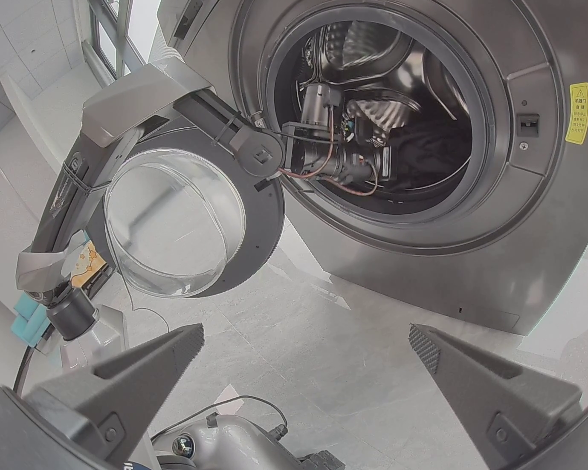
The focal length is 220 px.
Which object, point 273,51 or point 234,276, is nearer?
point 273,51

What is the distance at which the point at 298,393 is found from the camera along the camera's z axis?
0.506 m

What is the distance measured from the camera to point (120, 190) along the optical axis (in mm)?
347

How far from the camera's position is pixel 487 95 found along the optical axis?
0.425 ft

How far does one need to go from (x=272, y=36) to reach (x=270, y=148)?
0.147m

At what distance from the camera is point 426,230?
30.6 cm

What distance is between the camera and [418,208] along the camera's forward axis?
306 millimetres

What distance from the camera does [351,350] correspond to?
52.5cm

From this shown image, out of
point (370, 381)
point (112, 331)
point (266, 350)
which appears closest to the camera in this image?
point (112, 331)

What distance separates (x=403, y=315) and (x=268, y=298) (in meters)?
0.463

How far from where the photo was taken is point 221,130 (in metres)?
0.223

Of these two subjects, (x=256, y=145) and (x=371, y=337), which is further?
(x=371, y=337)

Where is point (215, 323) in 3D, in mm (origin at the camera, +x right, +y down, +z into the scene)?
(-310, 354, 835)

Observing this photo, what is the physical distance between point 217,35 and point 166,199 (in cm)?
28.4

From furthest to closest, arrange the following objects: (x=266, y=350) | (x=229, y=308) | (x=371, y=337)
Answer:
(x=229, y=308), (x=266, y=350), (x=371, y=337)

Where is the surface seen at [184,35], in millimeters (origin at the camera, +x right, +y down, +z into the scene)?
(-195, -340, 270)

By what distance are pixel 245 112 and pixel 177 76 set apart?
0.183 meters

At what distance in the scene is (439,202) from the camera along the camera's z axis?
261 mm

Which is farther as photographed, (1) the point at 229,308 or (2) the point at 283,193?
(1) the point at 229,308

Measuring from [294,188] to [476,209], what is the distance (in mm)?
336

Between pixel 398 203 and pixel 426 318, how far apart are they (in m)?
0.327

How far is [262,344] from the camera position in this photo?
2.193 feet

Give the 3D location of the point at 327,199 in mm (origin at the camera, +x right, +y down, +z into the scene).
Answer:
(63, -68, 414)
